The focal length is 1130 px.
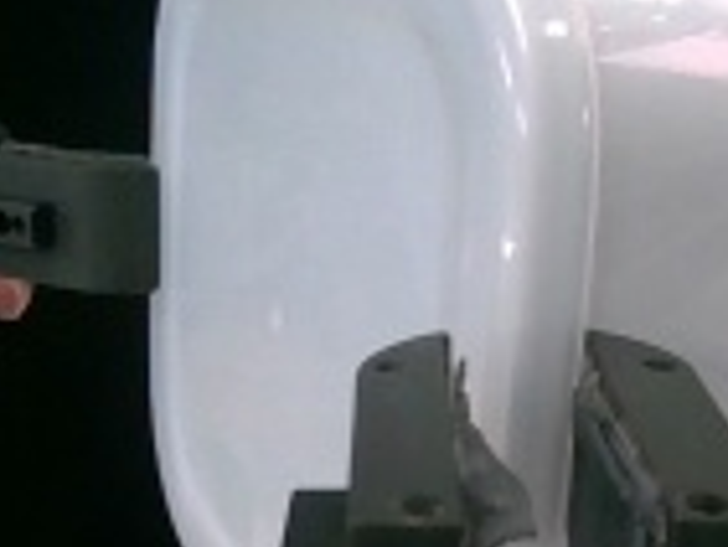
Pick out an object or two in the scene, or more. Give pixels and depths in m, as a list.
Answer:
- container (364, 136): 0.152 m

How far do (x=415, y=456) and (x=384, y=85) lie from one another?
71 mm

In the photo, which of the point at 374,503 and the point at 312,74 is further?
the point at 312,74

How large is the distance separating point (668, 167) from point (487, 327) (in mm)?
29

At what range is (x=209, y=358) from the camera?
0.202 meters

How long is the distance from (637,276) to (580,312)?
1.7 centimetres

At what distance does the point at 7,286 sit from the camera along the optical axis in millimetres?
253

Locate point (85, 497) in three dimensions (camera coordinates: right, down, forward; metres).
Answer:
(-0.300, 0.245, 1.218)

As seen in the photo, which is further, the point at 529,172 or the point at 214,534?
the point at 214,534

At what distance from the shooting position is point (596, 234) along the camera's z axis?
0.114 metres

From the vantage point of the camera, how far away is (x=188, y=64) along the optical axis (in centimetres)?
20.7

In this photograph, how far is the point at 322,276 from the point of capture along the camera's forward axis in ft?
0.551

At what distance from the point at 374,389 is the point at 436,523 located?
0.024m

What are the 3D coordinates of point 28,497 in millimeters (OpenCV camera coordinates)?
(-352, 238, 1188)

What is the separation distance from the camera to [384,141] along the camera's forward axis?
145mm

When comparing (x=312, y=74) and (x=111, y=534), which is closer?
(x=312, y=74)

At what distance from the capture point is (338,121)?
0.163 m

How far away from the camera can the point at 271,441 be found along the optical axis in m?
0.183
